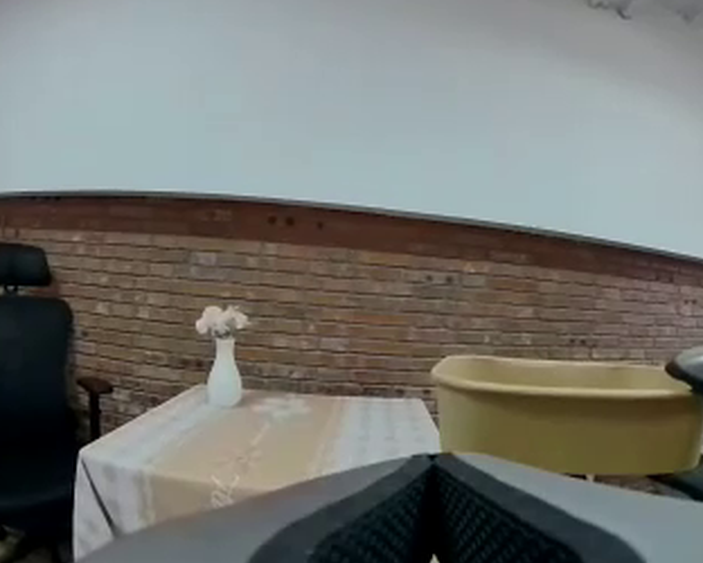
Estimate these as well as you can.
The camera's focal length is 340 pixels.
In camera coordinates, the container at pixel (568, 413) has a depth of 12.9 cm.
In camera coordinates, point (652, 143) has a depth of 121.5 cm.
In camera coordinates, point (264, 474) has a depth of 63.5 cm.
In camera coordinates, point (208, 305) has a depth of 138.2 cm.
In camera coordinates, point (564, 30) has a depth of 124.8 cm.
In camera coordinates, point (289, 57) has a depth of 127.0 cm.
